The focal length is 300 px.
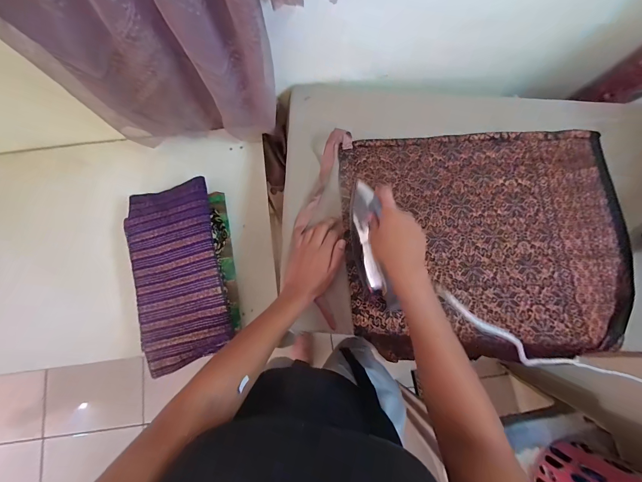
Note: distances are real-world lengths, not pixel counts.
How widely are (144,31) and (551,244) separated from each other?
73.1 cm

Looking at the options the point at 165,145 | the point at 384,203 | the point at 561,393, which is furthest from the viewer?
the point at 561,393

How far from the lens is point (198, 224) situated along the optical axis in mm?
593

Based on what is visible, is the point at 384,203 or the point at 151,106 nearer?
the point at 384,203

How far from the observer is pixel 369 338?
134.2 centimetres

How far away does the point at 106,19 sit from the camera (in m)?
0.36

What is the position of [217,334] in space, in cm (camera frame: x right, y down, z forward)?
(-19.5, 17.2, 56.4)

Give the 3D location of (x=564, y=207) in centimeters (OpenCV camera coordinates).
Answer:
(44.4, -6.3, 57.8)

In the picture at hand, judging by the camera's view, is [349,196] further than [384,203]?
Yes

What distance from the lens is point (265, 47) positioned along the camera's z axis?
452mm

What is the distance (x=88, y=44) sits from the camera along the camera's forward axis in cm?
40.0

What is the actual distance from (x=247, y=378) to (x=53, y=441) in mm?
1489

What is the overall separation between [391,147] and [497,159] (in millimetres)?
200

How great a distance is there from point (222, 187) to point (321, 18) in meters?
0.43

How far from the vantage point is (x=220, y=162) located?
0.72 m

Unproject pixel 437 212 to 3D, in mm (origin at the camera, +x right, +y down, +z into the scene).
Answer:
(211, -53, 567)

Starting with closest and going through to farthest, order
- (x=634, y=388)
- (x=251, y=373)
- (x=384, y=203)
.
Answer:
1. (x=251, y=373)
2. (x=384, y=203)
3. (x=634, y=388)

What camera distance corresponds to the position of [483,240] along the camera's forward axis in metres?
0.56

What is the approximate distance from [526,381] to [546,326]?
86.2 centimetres

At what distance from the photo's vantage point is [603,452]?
0.77 m

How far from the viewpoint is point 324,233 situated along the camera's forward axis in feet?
1.67

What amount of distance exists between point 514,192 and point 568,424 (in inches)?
26.53

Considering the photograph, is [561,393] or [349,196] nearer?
[349,196]
